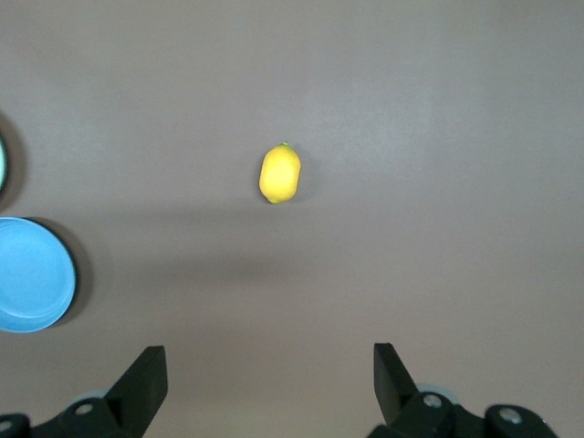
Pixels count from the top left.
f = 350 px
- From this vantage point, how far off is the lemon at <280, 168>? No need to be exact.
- 509mm
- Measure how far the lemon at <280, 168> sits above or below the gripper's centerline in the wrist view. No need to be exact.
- up by 94mm
